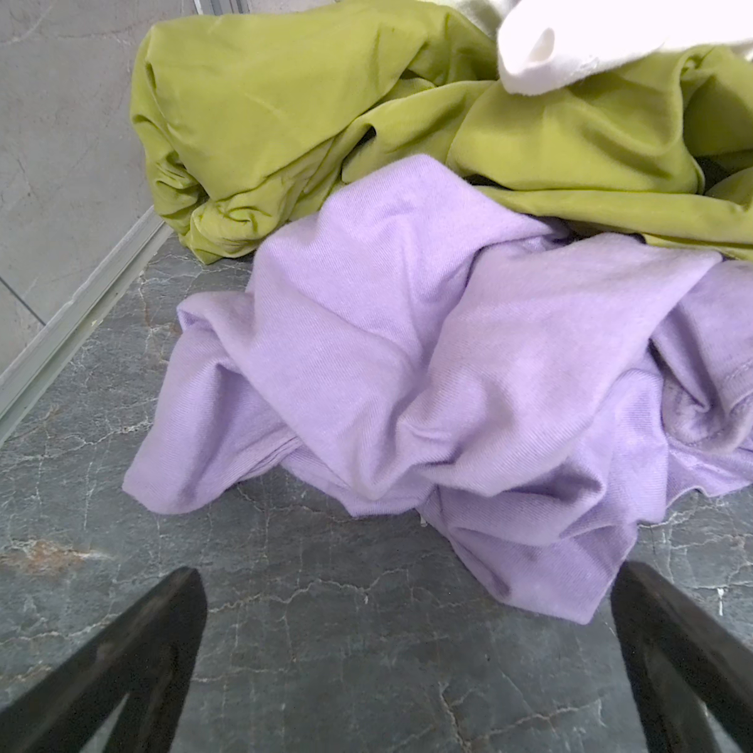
Do I correct left or right to get aligned with the cloth at <460, 365>?
right
How much more must the gripper move forward for its fingers to be level with the cloth at <460, 365> (millimetres)? Number only.
49
